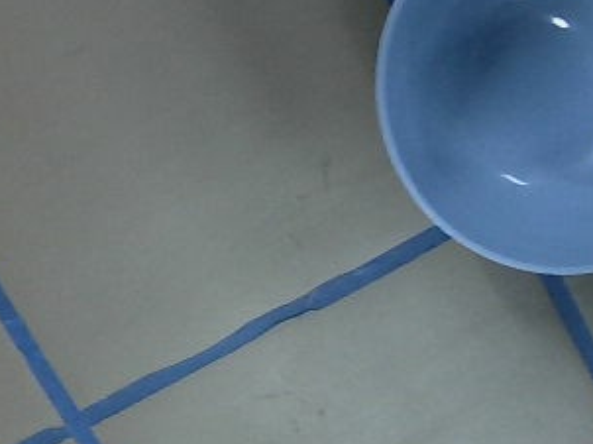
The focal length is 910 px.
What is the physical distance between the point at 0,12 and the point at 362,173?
0.179 metres

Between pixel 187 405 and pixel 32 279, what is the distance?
9.4 centimetres

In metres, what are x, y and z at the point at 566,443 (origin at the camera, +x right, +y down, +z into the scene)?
(0.130, 0.106, 0.428)

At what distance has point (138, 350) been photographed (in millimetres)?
439

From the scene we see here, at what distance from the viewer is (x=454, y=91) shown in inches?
15.49

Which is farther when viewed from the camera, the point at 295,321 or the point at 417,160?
the point at 295,321

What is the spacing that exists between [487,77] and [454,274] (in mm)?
93

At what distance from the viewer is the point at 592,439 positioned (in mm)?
426

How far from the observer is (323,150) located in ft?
1.389

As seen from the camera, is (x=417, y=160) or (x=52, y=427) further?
(x=52, y=427)

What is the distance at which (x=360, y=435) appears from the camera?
436 mm

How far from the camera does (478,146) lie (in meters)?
0.397

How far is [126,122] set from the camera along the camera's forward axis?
16.86 inches

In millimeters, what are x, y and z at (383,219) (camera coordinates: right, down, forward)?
(41, -1, 424)

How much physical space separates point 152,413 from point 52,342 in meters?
0.058

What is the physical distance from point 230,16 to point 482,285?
0.558 feet

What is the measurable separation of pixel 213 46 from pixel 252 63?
0.76 inches

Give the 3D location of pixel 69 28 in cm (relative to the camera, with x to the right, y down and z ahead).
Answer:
(-10.2, -8.8, 42.6)

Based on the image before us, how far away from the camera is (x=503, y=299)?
42.3 cm

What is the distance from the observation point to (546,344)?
424 mm
